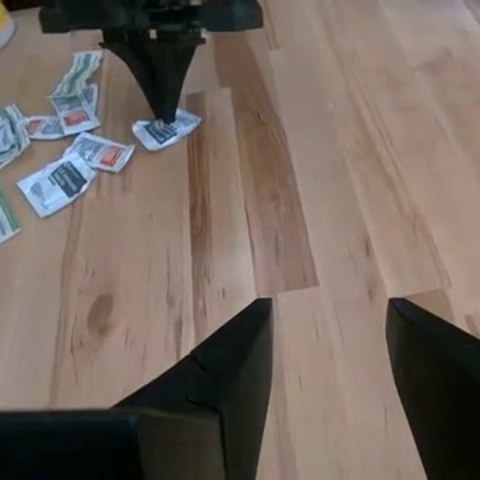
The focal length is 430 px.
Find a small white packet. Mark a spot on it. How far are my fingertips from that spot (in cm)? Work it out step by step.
Where the fingertips would meet: at (336, 312), depth ≈ 10.9 cm
Small white packet: at (56, 184), depth ≈ 36.4 cm
Forward = object depth − fingertip depth = 36.4 − 10.9 = 25.5 cm
Right of the fingertips ≈ -21.3 cm
Down from the fingertips ≈ -6.5 cm
Distance = √(forward² + right² + down²) = √(25.5² + (-21.3)² + (-6.5)²) = 33.9 cm
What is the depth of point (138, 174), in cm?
36.7
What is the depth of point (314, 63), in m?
0.432
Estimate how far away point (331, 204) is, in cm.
33.5
